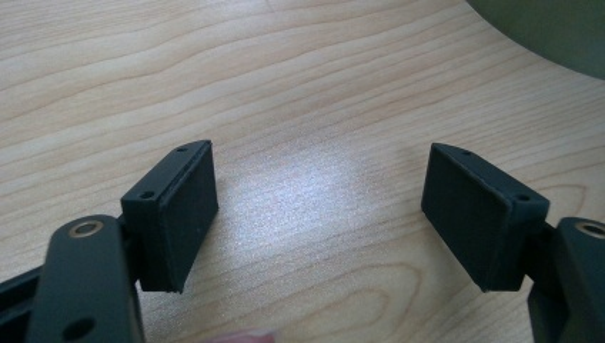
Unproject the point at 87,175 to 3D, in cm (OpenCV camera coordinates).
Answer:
(-7.5, 0.1, 10.8)

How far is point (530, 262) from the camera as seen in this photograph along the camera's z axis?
6.9 cm

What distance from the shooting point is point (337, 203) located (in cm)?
10.9

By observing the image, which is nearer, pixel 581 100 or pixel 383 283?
pixel 383 283

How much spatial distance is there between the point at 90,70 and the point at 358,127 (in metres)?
0.11

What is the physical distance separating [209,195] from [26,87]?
97mm

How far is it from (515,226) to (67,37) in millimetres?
178

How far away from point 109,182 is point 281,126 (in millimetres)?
65

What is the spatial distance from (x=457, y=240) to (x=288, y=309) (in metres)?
0.05

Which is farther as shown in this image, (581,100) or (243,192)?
(581,100)

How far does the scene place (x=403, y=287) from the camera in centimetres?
9.8

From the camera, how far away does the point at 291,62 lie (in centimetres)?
13.6

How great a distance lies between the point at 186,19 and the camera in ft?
0.47

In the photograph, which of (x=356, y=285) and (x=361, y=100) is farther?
(x=361, y=100)

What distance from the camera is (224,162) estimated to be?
11.3 centimetres

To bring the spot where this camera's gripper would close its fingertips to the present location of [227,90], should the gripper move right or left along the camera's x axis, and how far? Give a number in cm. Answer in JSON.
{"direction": "left", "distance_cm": 3.5}

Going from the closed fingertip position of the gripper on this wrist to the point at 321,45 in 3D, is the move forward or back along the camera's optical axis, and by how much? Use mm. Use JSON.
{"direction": "forward", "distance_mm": 34}

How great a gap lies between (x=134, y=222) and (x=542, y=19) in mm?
178

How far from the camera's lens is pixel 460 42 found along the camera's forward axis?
149 millimetres

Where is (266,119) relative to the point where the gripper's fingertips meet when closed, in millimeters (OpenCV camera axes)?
(-19, -16, 15)

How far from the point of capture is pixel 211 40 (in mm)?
138

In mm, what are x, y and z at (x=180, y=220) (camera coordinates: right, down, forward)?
(-29, 12, 72)

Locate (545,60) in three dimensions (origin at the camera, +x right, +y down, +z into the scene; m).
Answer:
(0.116, -0.053, 0.147)

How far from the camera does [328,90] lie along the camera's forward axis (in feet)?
0.43

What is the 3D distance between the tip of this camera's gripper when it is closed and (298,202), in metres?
0.02
